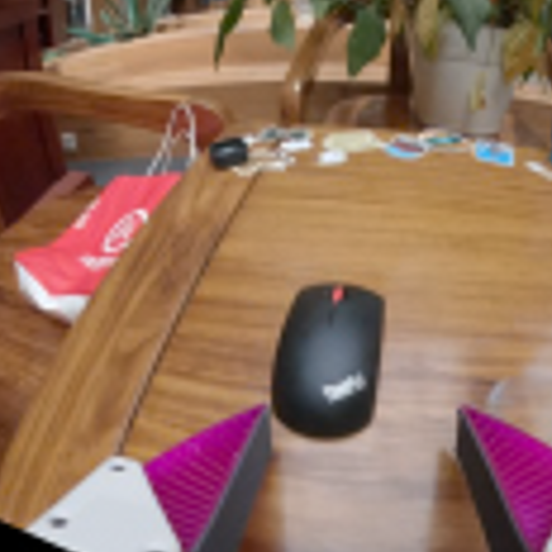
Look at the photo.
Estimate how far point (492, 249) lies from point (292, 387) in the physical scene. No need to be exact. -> ~20 cm
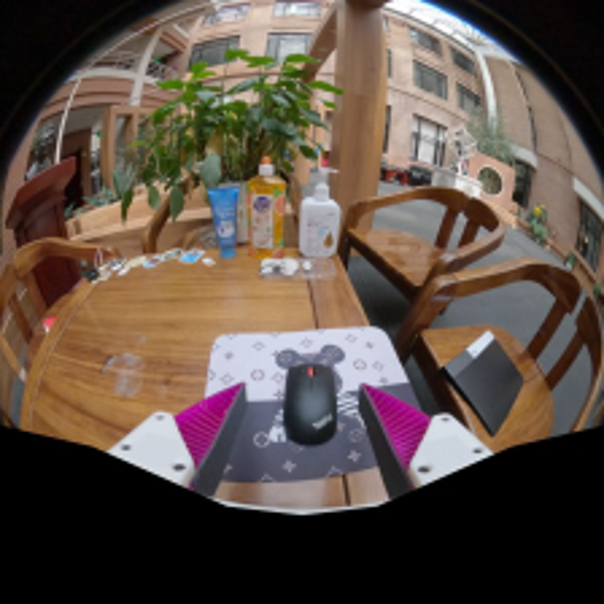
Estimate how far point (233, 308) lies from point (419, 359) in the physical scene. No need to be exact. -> ~51 cm
